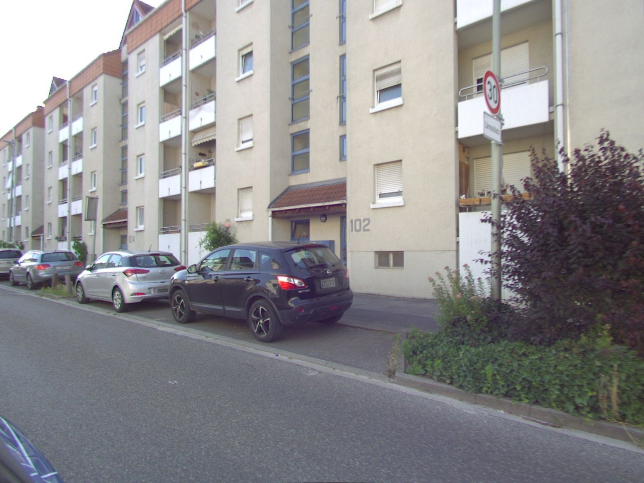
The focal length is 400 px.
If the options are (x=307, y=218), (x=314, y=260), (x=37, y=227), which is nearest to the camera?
(x=314, y=260)

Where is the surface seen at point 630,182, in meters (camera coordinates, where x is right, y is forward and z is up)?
(3.43, 4.35, 0.63)

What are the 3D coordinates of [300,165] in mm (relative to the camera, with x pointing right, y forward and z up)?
(-847, 16229, 2992)

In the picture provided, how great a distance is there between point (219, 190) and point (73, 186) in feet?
60.8

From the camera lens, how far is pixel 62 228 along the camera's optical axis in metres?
31.6

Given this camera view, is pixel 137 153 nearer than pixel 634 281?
No

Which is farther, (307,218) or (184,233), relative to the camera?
(184,233)

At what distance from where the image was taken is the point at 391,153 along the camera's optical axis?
11.3 m

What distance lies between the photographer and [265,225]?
14.9 metres

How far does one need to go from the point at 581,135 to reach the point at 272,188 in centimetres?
990

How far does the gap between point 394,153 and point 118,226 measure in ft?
62.0

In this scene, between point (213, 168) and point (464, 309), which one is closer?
point (464, 309)

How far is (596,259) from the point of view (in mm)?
3998

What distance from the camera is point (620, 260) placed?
12.7 ft

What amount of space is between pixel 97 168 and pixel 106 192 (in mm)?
1746

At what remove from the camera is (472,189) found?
10.9m

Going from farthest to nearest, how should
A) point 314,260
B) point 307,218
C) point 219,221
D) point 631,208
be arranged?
point 219,221 → point 307,218 → point 314,260 → point 631,208

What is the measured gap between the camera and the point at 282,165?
15358 millimetres

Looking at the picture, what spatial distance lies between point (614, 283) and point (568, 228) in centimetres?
77

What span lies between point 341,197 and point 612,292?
9.26 m

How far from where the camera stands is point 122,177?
2632 cm

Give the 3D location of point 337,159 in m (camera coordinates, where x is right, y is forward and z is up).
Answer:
(0.57, 13.89, 2.76)

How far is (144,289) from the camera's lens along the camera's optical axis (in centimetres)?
973
